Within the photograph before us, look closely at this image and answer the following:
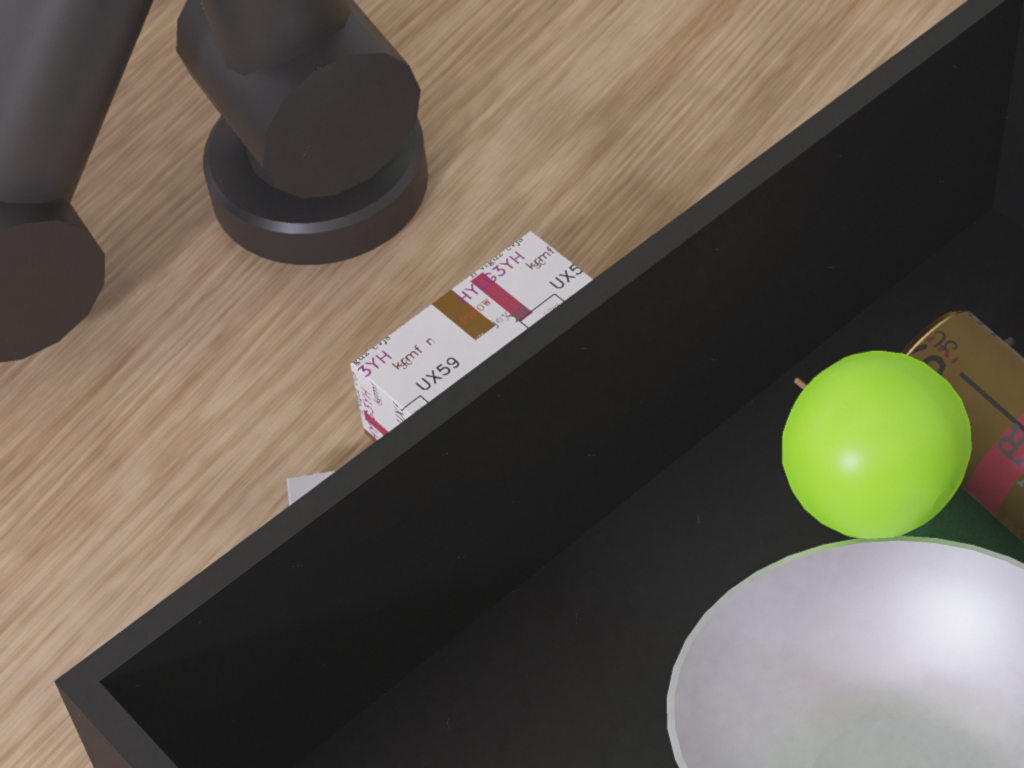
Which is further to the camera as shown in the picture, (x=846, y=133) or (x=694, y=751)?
(x=846, y=133)

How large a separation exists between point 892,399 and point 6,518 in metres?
0.491

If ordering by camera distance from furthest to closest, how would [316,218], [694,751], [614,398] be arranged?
[316,218], [614,398], [694,751]

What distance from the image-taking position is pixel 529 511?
110.2 cm

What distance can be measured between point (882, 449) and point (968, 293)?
0.309 meters

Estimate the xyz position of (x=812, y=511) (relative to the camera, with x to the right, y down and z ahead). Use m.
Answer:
(0.130, 0.055, 0.984)

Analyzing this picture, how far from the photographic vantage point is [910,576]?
3.235ft

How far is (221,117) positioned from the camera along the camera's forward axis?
131.2cm

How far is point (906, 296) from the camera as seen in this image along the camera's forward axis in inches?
48.67

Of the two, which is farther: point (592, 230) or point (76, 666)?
point (592, 230)

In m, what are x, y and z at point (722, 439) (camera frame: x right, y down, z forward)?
(0.110, 0.029, 1.187)

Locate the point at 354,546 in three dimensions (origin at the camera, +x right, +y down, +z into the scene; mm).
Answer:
(-70, 72, 1007)

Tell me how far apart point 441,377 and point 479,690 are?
0.159 metres

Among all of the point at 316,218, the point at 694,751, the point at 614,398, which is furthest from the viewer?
the point at 316,218

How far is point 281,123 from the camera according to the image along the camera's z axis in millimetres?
1189

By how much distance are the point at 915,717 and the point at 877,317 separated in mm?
309

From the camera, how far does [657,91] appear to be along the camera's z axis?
1.347 m

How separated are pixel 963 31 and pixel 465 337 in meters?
0.292

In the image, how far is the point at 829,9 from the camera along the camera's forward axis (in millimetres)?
1379

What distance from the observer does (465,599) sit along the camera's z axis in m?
1.110

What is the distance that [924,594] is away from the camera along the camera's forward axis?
38.84 inches

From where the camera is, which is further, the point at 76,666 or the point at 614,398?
the point at 614,398

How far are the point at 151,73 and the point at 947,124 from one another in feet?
1.631
